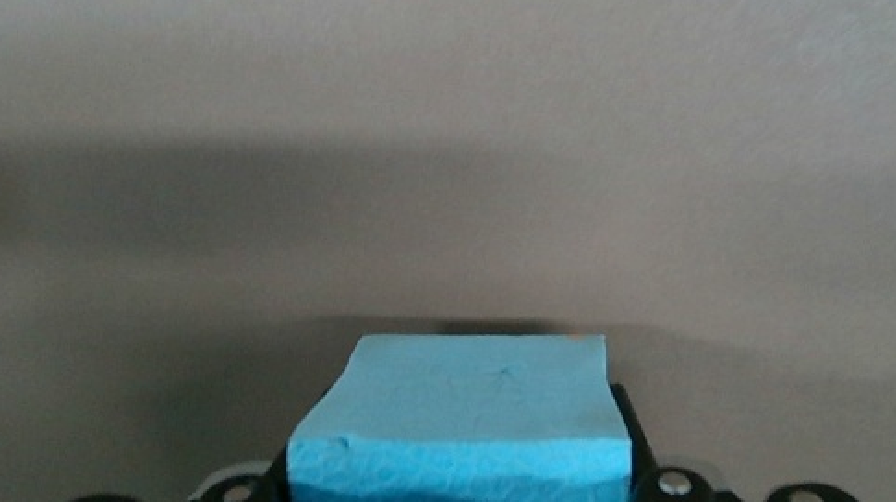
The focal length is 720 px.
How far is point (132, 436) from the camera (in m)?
0.202
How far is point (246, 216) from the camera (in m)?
0.193
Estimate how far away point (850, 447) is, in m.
0.187
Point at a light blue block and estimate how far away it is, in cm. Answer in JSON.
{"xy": [459, 464], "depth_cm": 11.7}
